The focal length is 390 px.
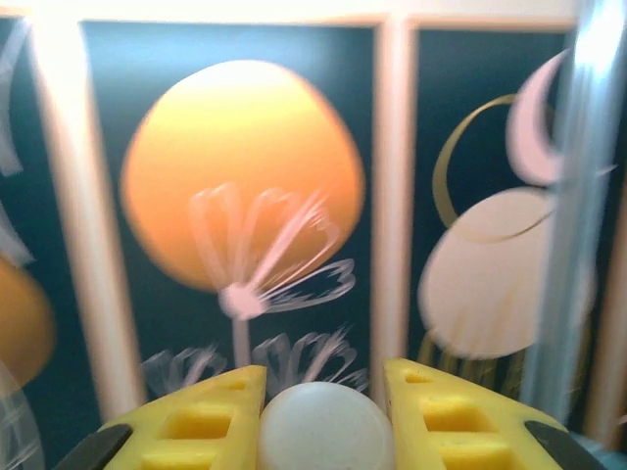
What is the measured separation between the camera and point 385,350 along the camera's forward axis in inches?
21.24

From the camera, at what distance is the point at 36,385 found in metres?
0.455

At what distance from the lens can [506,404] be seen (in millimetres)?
67

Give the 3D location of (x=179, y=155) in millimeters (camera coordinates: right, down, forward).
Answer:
(-145, -91, 421)

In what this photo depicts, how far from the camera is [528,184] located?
1.694ft

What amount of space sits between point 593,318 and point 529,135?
0.264m

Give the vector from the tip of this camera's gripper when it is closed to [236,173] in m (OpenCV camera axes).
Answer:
(-0.089, -0.108, 0.345)

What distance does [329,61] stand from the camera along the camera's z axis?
42.7 cm

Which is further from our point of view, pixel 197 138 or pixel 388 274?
pixel 388 274

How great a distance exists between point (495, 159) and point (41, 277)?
56.1 cm

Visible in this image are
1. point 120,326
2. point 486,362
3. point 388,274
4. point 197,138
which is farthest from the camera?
point 486,362

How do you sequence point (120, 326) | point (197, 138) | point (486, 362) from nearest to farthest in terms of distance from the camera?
point (197, 138) → point (120, 326) → point (486, 362)

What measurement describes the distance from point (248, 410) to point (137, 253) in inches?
16.41

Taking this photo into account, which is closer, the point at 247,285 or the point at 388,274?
the point at 247,285

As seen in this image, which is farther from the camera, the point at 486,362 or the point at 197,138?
the point at 486,362

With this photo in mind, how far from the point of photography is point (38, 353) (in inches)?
17.55

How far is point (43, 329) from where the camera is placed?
440mm

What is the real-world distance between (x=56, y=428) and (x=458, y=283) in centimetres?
55.1

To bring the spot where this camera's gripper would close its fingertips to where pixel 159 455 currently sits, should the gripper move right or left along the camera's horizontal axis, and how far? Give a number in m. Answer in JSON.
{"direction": "left", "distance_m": 0.025}

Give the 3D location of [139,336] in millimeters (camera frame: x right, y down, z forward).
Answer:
(-209, 117, 464)

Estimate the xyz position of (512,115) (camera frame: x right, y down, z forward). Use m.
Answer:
(0.253, -0.157, 0.487)

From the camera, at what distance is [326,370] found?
0.529m

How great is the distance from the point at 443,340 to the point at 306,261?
23.9cm

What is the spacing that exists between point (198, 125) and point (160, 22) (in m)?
0.105

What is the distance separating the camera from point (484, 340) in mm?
569

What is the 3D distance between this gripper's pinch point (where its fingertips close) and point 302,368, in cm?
45.0

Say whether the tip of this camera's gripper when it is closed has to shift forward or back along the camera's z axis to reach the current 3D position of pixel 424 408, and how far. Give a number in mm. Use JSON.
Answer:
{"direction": "back", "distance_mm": 24}
